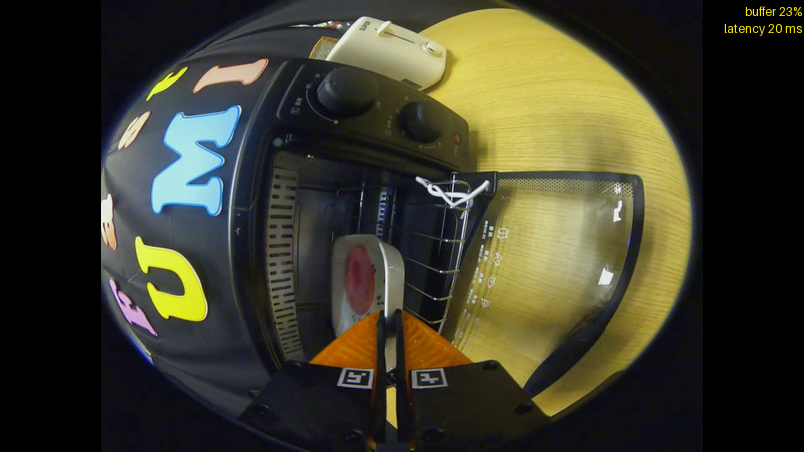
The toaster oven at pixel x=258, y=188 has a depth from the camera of 9.3 cm.
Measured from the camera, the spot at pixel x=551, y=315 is 12.0 cm away.
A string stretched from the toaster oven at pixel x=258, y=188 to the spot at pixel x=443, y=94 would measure 26.1 cm.
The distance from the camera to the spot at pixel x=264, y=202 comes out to 9.9 cm.
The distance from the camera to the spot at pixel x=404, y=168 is 14.7 cm.
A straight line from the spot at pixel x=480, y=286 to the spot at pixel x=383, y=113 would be 18.6 cm long.
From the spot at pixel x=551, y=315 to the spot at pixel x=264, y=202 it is 22.9 cm.
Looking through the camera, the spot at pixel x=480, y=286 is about 17.9 cm away.
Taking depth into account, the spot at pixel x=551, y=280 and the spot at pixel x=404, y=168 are 15.3 cm apart.
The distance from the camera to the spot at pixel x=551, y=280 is 12.7 cm.
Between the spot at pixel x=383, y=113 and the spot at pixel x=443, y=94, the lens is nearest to the spot at pixel x=383, y=113.
